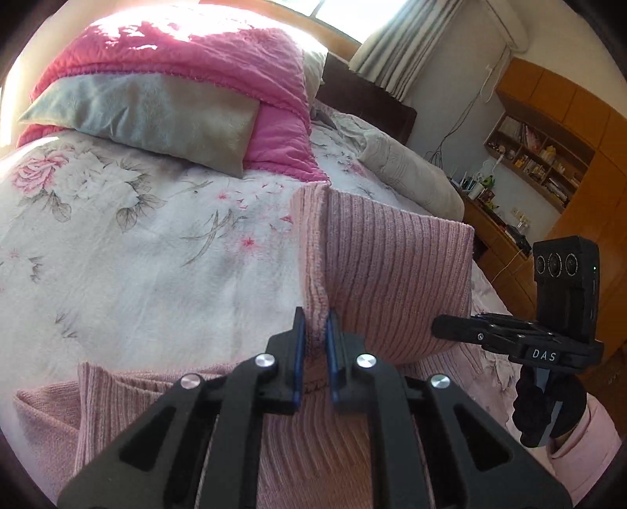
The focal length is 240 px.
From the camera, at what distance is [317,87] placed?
76.4 centimetres

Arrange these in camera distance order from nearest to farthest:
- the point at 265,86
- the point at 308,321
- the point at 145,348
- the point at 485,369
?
1. the point at 308,321
2. the point at 145,348
3. the point at 485,369
4. the point at 265,86

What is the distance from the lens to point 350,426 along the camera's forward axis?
6.42 inches

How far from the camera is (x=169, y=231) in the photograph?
0.226m

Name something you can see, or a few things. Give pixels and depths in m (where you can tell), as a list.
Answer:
- bright pink blanket (235, 63): 0.330 m
- pink ribbed sweater (396, 274): 0.146 m
- pale rolled quilt (408, 176): 0.846 m
- floral bedspread (137, 251): 0.190 m
- sleeve (43, 411)
- grey-green pillow (153, 118): 0.261 m

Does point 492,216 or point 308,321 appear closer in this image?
point 308,321

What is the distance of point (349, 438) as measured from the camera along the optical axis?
15.5 centimetres

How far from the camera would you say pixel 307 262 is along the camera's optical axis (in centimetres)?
11.5

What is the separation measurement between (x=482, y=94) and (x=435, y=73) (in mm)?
697

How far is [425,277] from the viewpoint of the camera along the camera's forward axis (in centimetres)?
15.4

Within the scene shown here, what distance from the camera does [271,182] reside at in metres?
0.357

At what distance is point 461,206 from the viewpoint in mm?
1075

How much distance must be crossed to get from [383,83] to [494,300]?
1.451 m

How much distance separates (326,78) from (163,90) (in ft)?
4.057

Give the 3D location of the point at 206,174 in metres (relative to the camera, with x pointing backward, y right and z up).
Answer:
(-0.325, -0.164, 0.125)

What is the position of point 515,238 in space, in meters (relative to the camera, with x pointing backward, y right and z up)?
(-1.440, 1.613, 0.150)

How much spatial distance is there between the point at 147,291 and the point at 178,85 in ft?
1.170

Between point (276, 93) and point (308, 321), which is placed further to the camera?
point (276, 93)
